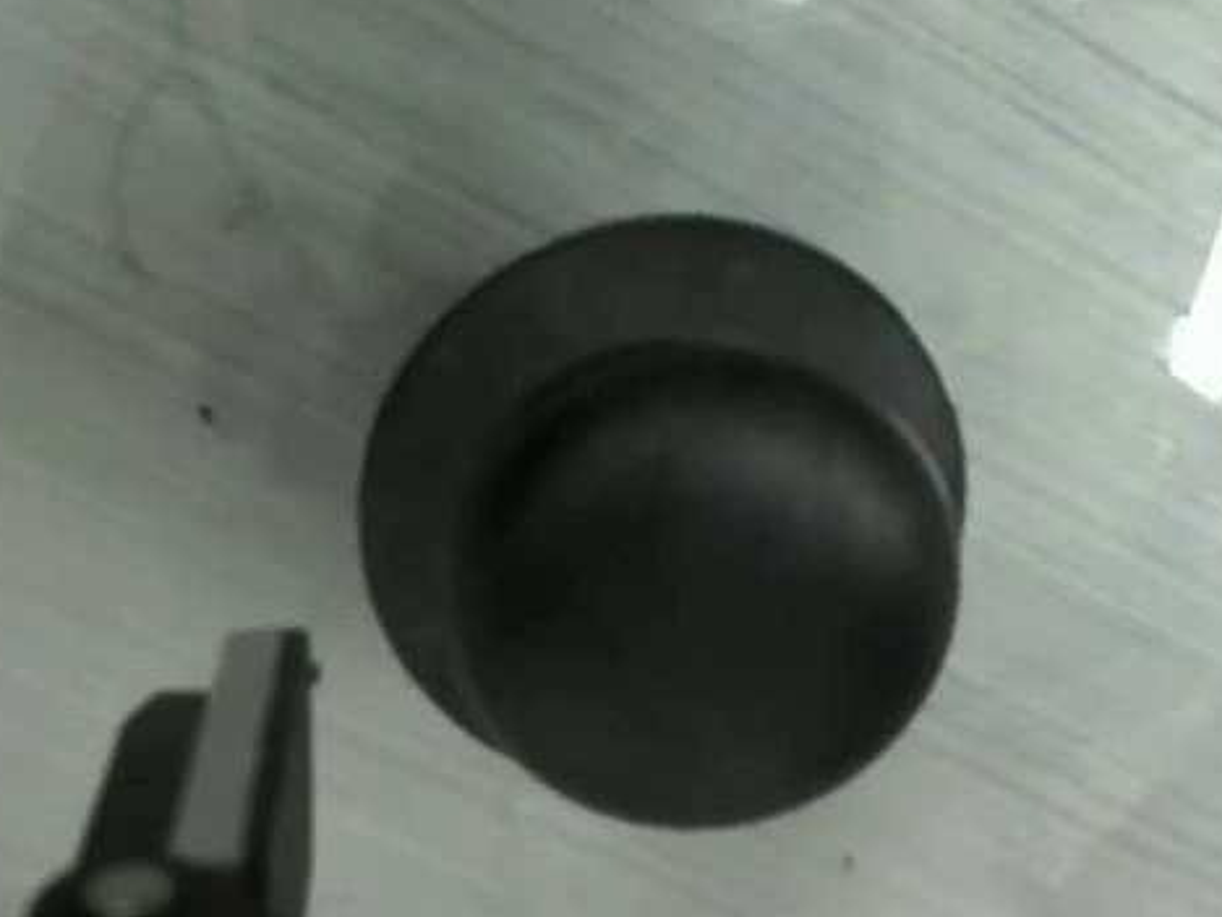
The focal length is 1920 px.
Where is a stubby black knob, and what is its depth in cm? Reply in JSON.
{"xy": [664, 437], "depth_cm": 16.6}
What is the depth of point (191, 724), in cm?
14.6
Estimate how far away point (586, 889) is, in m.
0.246
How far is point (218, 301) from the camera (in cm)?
21.9
